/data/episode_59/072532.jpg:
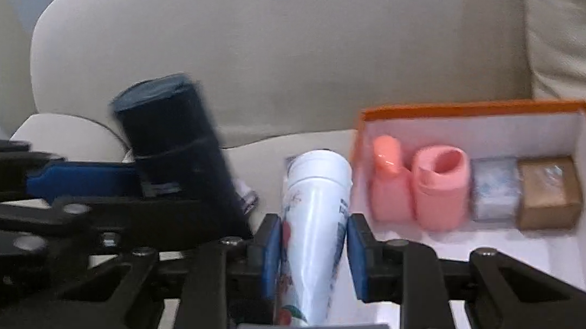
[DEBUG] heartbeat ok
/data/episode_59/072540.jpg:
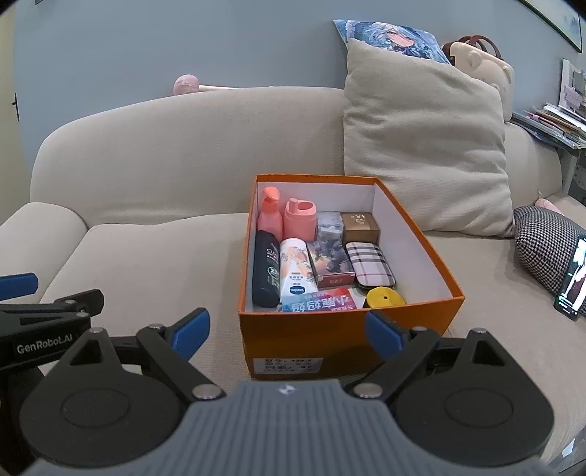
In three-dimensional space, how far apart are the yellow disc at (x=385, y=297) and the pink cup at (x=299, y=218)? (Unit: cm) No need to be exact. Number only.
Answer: 17
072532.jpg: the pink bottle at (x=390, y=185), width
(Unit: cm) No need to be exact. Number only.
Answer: 4
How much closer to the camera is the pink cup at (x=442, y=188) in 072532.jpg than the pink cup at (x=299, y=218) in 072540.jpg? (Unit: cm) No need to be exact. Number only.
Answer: 7
